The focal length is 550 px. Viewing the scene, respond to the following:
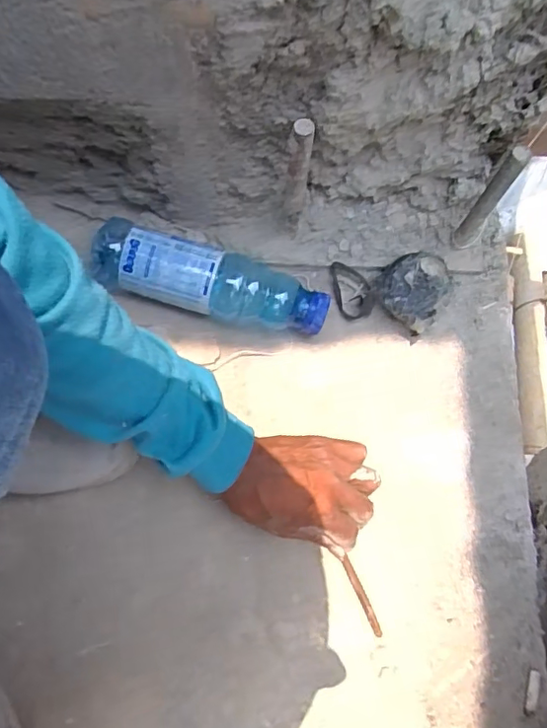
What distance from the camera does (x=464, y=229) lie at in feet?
1.648

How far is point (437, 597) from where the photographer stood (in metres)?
0.475

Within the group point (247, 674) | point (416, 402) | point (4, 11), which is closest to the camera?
point (4, 11)

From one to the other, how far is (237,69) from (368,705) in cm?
49.2

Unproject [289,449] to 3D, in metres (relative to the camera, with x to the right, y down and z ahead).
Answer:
(0.013, 0.068, 0.441)

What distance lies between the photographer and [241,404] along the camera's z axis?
518mm

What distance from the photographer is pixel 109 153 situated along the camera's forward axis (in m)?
0.469

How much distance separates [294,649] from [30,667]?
0.215 metres

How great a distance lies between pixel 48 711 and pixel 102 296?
1.120 ft

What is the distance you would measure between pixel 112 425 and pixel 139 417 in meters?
0.022

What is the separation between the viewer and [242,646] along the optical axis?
462 mm

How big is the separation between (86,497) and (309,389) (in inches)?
8.85

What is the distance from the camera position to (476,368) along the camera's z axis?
532 mm

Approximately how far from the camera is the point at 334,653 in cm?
46.0

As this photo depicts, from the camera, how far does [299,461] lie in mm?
433

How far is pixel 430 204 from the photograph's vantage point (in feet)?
1.756

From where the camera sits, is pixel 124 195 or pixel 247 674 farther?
pixel 124 195

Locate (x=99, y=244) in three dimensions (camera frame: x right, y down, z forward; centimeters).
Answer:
(-15.4, -10.6, 48.7)

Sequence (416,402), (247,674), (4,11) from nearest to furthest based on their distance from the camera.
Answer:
(4,11), (247,674), (416,402)

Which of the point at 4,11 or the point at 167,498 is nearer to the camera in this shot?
the point at 4,11

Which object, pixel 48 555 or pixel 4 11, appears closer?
pixel 4 11

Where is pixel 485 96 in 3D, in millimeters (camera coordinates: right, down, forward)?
(157, -199, 411)

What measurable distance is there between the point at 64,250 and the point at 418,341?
0.340 metres
